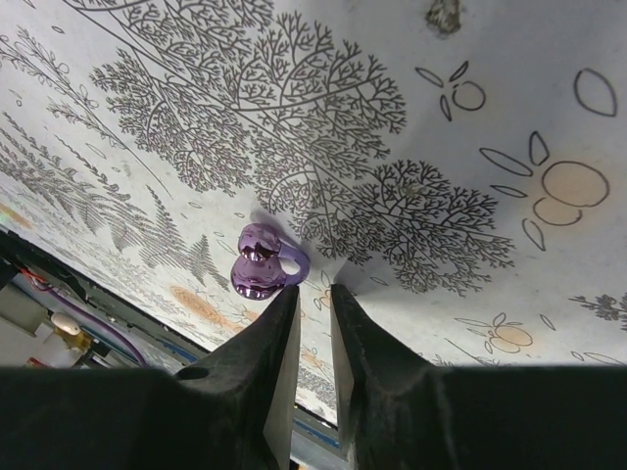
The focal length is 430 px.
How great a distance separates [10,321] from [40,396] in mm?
992

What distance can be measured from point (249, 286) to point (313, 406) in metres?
0.227

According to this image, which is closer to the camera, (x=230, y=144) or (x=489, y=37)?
(x=489, y=37)

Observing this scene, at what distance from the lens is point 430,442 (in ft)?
0.109

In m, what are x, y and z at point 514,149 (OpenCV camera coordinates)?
(0.035, -0.015, 0.073)

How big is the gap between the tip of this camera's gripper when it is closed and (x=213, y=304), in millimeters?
113

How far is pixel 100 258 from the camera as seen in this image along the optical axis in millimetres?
292

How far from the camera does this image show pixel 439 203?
0.092m

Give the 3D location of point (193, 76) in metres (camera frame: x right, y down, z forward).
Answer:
(-0.028, -0.037, 0.100)

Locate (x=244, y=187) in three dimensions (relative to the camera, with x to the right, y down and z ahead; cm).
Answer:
(-2.1, -1.4, 12.7)

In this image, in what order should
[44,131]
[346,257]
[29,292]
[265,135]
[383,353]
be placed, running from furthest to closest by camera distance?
[29,292]
[44,131]
[346,257]
[265,135]
[383,353]

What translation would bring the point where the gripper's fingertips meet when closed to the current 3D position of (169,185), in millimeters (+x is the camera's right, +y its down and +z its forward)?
(-51, -37, 1)

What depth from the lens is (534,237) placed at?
0.087 metres

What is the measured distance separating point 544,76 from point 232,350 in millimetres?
74

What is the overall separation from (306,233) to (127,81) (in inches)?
2.55

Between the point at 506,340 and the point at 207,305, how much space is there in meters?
0.176

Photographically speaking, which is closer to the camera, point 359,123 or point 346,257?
point 359,123

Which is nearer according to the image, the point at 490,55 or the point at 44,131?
the point at 490,55

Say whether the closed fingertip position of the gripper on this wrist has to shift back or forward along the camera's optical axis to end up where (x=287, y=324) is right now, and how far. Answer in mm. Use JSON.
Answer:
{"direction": "back", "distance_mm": 44}

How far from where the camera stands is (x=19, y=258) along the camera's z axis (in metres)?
0.416

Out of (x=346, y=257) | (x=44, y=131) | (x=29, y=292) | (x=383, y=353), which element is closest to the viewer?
(x=383, y=353)

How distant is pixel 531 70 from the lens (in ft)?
0.203

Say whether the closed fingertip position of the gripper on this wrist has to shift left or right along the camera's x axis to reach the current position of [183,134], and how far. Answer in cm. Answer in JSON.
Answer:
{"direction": "left", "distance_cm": 3.7}

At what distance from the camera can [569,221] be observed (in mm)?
79

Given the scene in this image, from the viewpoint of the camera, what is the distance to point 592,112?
0.204 feet

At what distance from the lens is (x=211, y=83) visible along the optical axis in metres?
0.099
